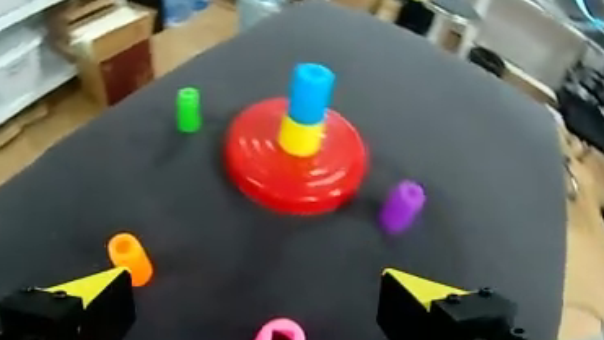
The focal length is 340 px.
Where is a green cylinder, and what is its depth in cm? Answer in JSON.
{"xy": [188, 101], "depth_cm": 41.0}
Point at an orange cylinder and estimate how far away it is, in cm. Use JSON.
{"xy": [126, 252], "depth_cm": 26.9}
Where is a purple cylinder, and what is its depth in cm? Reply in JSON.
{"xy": [404, 200], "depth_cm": 33.5}
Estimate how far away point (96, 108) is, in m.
1.519
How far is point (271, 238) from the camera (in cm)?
34.5
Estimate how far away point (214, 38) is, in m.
2.057
